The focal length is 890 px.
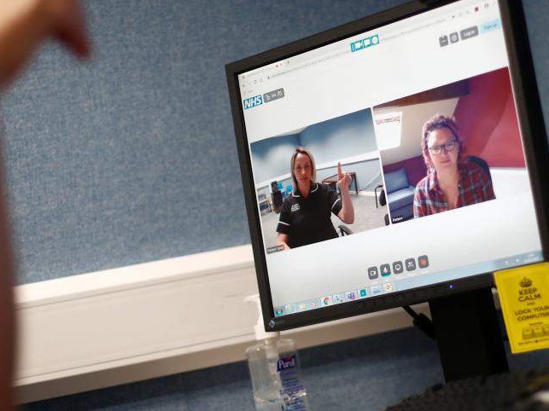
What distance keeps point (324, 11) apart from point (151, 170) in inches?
18.5

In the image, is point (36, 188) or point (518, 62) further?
point (36, 188)

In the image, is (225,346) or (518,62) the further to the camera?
(225,346)

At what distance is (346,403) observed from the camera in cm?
166

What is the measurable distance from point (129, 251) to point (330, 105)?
21.6 inches

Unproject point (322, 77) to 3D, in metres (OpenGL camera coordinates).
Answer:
(0.07, 0.19, -1.34)

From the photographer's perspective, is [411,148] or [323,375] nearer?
[411,148]

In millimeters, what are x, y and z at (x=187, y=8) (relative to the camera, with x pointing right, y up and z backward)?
(-169, 386, -1745)

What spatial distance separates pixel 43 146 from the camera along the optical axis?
5.52 ft

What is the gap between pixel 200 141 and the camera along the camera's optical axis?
1.72 metres

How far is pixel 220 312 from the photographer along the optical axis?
1.60 m

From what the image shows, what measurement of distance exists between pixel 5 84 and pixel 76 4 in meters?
0.09

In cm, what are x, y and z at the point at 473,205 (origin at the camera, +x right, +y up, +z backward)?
(27, 0, -119)

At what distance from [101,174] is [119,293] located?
0.78 feet

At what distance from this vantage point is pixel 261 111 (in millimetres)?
1410

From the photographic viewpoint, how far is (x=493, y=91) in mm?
1174

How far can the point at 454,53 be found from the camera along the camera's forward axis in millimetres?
1209

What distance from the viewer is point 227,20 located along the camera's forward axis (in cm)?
175

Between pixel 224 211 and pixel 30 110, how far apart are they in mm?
404

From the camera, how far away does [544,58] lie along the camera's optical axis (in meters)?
1.71

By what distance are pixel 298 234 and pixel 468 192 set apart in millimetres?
289
